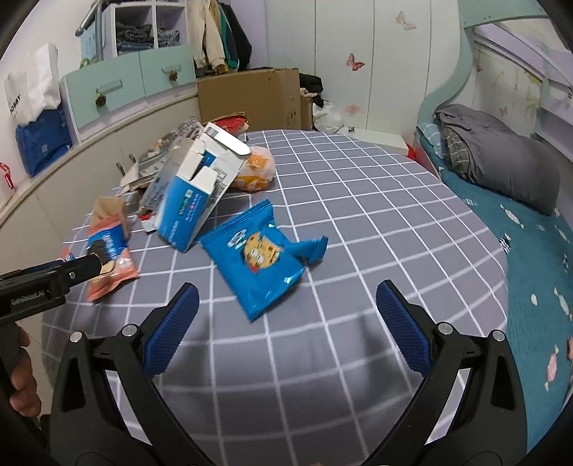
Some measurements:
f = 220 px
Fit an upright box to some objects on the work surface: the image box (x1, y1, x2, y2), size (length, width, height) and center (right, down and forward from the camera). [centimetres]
- blue snack bag: [198, 200, 328, 322], [8.5, 7.1, 3.1], [-2.0, 1.3, 16.9] cm

